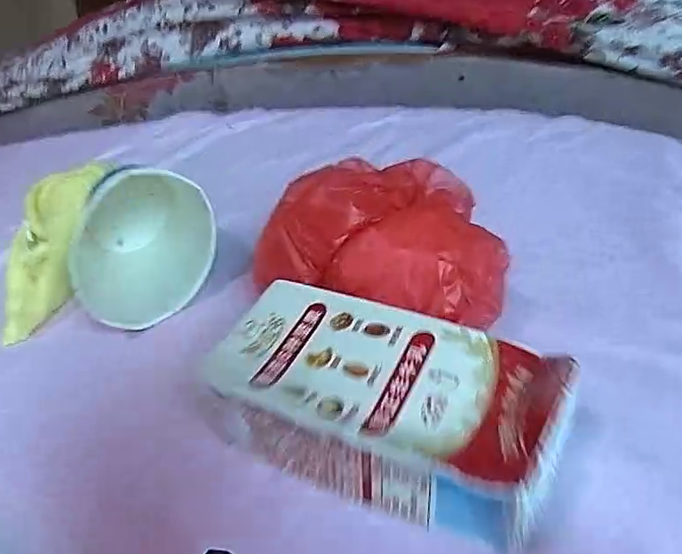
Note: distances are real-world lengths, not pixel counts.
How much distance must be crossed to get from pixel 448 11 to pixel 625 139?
18.9 cm

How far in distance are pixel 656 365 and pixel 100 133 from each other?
1.838 feet

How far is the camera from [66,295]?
0.931 ft

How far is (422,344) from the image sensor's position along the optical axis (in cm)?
15.9

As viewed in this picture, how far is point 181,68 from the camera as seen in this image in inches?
21.30

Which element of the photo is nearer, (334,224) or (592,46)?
(334,224)

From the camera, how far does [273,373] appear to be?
0.165m

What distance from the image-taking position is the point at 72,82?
61.1 cm

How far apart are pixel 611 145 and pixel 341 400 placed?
269 mm

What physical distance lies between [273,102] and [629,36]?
1.053ft

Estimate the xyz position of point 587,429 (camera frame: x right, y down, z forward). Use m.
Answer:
(0.080, 0.048, 0.159)

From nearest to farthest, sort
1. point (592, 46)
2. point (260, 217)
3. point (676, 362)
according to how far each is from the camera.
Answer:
point (676, 362) → point (260, 217) → point (592, 46)

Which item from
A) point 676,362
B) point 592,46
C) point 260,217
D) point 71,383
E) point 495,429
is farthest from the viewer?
point 592,46

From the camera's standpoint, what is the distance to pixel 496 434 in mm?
130

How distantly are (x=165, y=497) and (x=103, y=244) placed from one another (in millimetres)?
116

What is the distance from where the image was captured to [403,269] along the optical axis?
180mm

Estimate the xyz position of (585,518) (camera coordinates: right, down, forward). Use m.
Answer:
(0.070, 0.069, 0.135)

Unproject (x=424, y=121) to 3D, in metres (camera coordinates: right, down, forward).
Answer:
(0.054, -0.113, 0.378)

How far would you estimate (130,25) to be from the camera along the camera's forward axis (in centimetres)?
56.9

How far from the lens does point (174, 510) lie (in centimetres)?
16.9

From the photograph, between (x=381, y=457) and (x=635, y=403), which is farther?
(x=635, y=403)

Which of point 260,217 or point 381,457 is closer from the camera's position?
point 381,457
